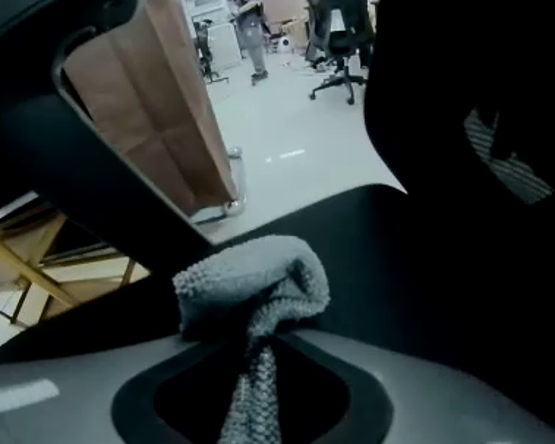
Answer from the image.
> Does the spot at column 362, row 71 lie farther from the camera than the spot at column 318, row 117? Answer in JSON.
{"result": true}
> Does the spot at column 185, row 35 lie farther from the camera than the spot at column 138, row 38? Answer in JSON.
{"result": true}
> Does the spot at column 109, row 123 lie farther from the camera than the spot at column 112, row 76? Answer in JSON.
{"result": true}
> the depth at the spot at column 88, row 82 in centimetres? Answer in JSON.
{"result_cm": 34.9}
